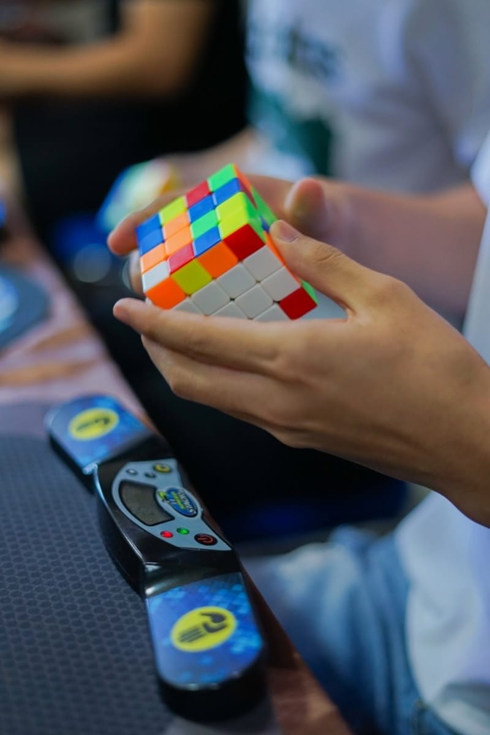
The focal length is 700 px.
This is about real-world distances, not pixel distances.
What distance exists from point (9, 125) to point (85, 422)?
115 centimetres

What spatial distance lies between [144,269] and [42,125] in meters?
1.12

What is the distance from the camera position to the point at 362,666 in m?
0.54

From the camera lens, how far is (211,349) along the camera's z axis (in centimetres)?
37

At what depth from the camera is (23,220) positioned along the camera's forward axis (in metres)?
0.94

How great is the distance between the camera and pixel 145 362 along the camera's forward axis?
0.94 metres

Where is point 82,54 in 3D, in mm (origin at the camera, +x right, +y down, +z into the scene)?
(-369, -714, 1585)

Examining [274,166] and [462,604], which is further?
[274,166]

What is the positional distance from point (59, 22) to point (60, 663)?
1870 millimetres

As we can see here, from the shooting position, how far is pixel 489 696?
0.48 m

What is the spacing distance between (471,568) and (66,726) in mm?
320

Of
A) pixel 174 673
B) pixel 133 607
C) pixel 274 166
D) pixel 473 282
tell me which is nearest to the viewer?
pixel 174 673

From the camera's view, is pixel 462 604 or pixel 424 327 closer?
pixel 424 327

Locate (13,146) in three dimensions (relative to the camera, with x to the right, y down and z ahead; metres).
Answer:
(-0.46, -0.44, 1.39)

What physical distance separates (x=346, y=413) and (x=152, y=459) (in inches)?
6.1

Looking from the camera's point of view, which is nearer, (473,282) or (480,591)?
(480,591)

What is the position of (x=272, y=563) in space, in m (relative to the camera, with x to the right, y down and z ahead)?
(0.02, 0.18, 0.63)

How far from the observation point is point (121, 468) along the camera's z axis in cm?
44

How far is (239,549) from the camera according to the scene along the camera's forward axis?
115 centimetres

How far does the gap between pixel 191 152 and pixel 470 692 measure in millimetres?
1403

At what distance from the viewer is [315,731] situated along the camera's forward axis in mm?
328

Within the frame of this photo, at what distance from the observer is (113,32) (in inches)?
70.5

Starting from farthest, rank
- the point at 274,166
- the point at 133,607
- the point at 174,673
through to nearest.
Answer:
the point at 274,166, the point at 133,607, the point at 174,673
